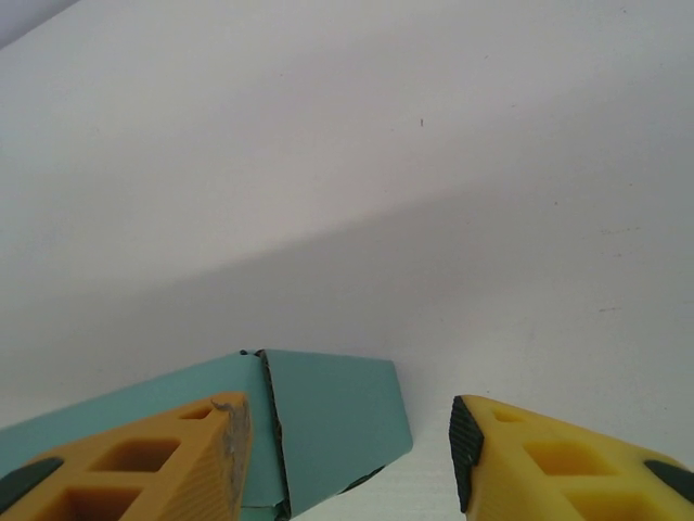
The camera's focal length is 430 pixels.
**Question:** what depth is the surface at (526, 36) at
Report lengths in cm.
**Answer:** Somewhere near 21.7 centimetres.

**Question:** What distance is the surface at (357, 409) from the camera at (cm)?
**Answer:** I'd estimate 15.8 centimetres.

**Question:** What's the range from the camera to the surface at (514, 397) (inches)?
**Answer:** I'd say 6.9 inches.

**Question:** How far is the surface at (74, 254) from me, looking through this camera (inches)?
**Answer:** It's roughly 13.1 inches from the lens.

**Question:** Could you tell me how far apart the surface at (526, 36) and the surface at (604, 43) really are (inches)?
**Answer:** ~1.5 inches

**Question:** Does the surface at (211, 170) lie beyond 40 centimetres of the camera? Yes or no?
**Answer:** No

